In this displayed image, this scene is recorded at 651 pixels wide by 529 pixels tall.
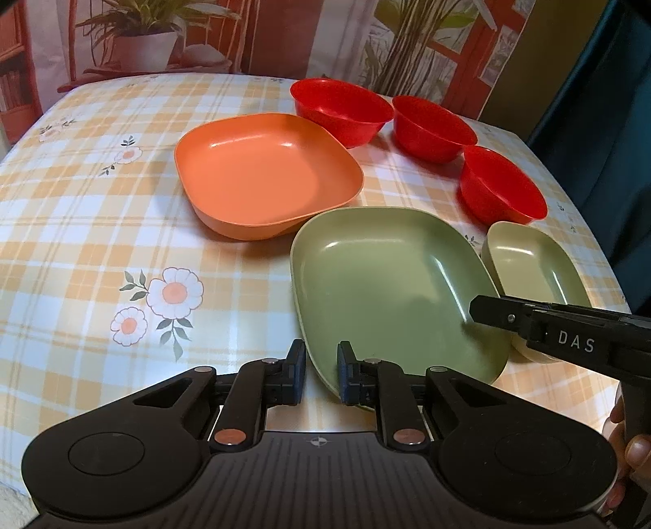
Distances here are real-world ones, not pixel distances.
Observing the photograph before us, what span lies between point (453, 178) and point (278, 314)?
0.282 metres

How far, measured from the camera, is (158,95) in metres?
0.333

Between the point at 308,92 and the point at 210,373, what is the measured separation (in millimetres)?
336

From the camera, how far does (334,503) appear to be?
1.65 inches

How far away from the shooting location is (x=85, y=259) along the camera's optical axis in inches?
7.25

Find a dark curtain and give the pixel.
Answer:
(602, 81)

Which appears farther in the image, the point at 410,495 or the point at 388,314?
the point at 388,314

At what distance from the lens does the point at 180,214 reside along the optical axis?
22.5 cm

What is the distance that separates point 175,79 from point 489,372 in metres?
0.549

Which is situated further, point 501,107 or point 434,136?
point 501,107

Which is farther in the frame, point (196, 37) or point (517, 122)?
point (517, 122)

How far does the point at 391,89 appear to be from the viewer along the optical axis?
53.0 cm

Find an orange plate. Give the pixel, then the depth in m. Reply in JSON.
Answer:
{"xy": [265, 183], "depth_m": 0.258}

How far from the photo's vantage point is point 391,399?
0.077 metres

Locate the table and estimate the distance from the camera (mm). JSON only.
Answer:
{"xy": [81, 228], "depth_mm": 197}

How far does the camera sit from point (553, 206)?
15.26 inches

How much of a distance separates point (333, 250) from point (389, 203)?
3.75 inches

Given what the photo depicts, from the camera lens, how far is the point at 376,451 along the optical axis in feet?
0.183

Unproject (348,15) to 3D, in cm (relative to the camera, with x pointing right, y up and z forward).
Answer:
(5.3, 47.0, 39.7)

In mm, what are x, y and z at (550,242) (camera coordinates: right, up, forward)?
(262, 38, 271)
